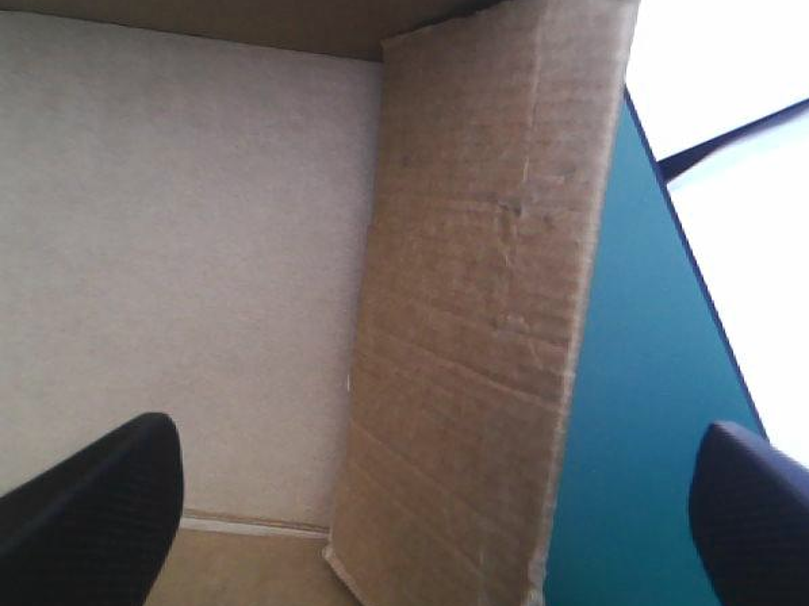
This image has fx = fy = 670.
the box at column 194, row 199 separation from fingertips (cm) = 17.1
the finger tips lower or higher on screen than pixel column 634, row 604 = higher
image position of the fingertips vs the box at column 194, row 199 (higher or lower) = lower
